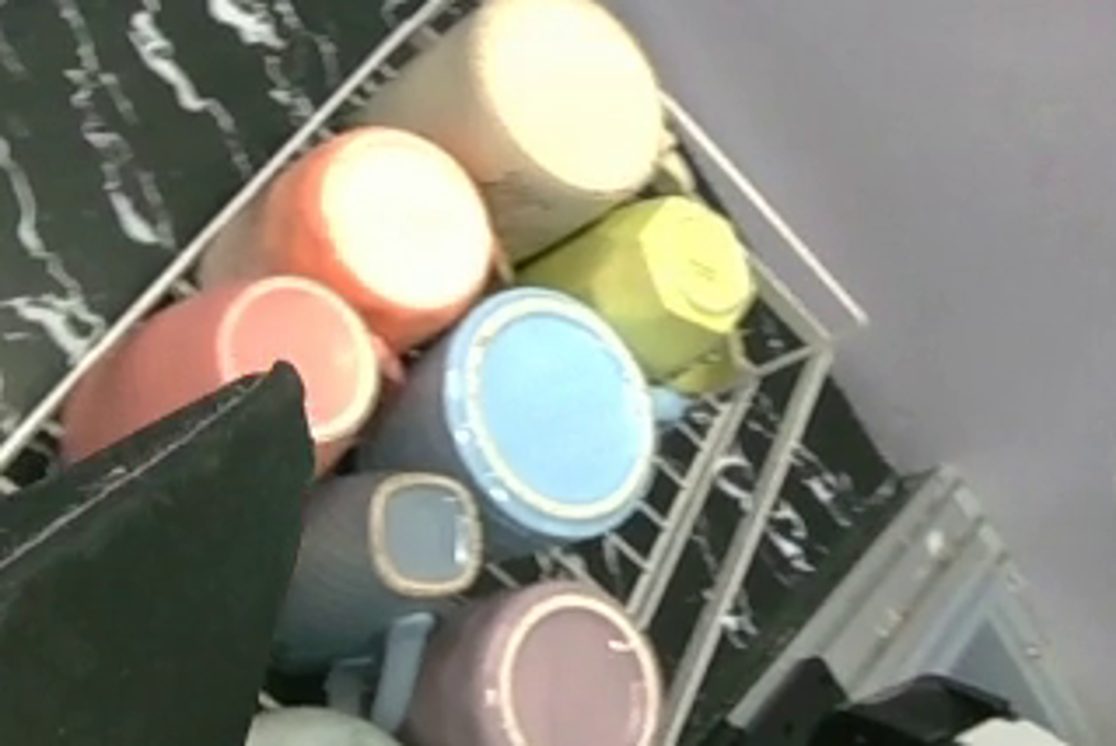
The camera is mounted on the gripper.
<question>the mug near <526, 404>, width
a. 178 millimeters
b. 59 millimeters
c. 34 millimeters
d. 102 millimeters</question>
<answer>d. 102 millimeters</answer>
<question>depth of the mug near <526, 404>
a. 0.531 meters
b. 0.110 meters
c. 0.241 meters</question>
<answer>a. 0.531 meters</answer>
